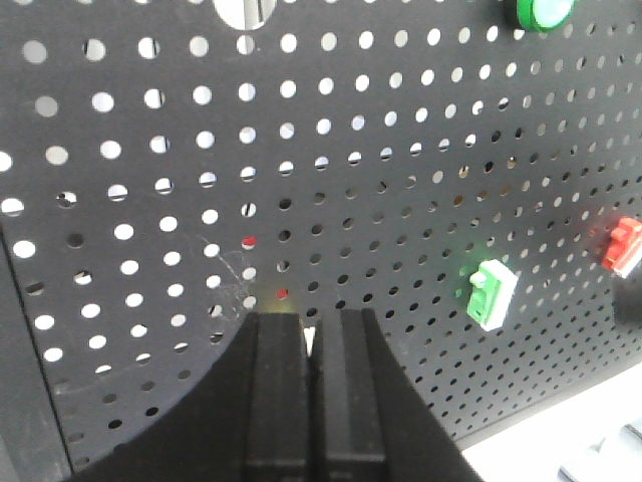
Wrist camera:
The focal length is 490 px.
Q: Next: the surface at x=89, y=227 or the surface at x=248, y=205, which is closer to the camera?
A: the surface at x=89, y=227
Q: Say the depth of the surface at x=206, y=96. [centimeters]
A: 17.3cm
Q: Find the distance between the surface at x=402, y=68 and the camera. [centimeters]
A: 20.1cm
Q: From the camera's point of view, is the surface at x=61, y=23 or the surface at x=609, y=21 farther away?
A: the surface at x=609, y=21
Q: What's the spatial distance between the surface at x=557, y=71 and the surface at x=609, y=21 (centimeters)?
A: 3.7cm
Q: How far does the camera sit from the surface at x=557, y=71 (centimeters)?
A: 23.9cm
